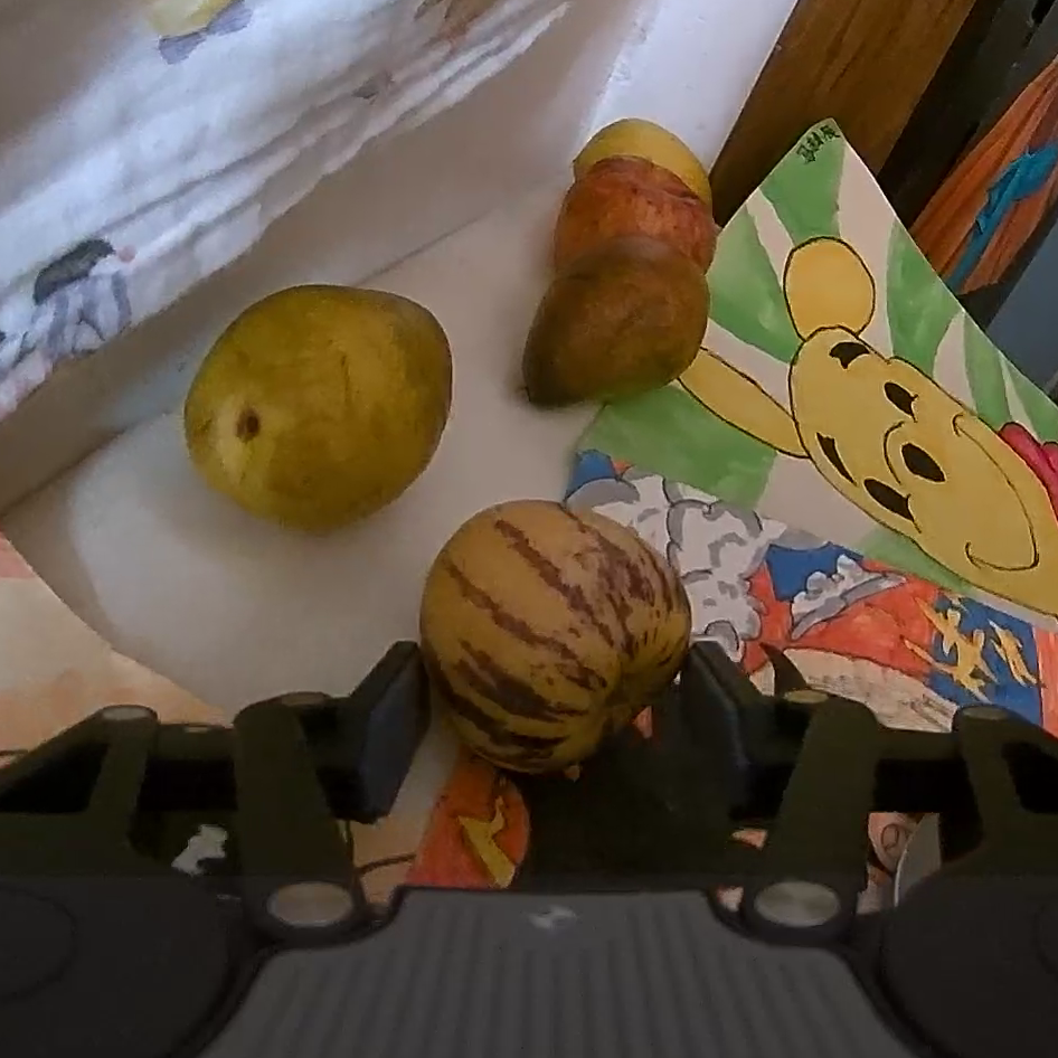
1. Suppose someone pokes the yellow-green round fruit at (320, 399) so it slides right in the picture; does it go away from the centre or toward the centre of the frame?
toward the centre
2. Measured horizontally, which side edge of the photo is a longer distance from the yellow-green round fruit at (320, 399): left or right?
right
